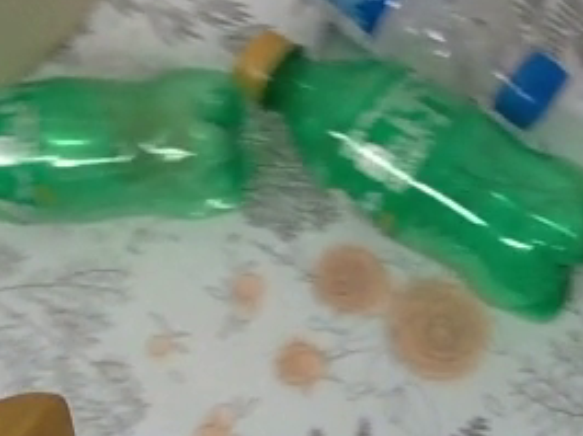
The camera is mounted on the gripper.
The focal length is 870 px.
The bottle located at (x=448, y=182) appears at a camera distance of 30.9 cm.
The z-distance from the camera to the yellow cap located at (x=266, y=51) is 35.0 cm.
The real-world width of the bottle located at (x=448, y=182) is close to 5.7 cm.
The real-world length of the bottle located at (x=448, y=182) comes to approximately 15.4 cm.
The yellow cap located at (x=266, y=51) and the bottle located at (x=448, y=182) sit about 9.4 cm from each other.
